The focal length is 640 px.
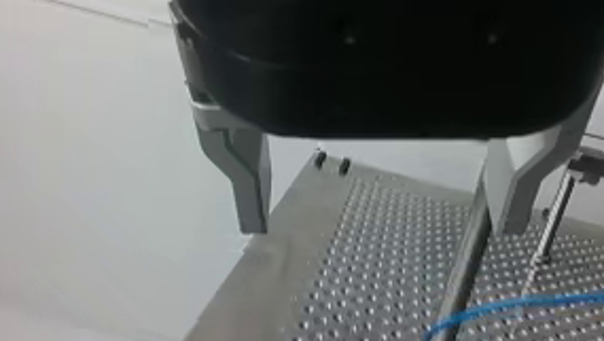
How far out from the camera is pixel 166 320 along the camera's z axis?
142.7cm

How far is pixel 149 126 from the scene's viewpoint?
4.285ft

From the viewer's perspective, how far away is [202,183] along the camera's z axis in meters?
1.317

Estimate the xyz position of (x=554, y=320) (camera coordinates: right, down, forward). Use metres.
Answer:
(0.195, 0.116, 0.488)

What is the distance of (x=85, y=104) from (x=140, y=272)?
1.217 ft

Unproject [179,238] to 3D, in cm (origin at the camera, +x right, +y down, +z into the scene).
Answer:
(-25.8, 14.3, 136.4)

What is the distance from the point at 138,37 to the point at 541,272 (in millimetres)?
933

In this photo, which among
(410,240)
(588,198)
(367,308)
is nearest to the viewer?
(367,308)

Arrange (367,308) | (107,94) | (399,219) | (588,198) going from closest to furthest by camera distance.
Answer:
(367,308)
(399,219)
(588,198)
(107,94)

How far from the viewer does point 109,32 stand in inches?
49.95

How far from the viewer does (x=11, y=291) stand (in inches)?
58.56

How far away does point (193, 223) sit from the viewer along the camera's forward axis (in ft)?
4.422

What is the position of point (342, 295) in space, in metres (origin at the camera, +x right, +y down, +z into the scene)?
(0.029, 0.090, 0.457)

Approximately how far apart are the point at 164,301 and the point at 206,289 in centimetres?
10.5

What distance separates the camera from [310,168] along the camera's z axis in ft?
2.357

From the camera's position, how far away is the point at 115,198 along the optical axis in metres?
1.367

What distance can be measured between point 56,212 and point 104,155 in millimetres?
182

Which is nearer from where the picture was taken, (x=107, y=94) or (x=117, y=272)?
(x=107, y=94)

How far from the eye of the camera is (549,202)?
3.844 ft

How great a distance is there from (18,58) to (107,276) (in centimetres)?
48.6

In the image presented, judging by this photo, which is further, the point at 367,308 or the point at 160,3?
the point at 160,3

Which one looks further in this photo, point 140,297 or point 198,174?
point 140,297

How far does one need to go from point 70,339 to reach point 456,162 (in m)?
0.906
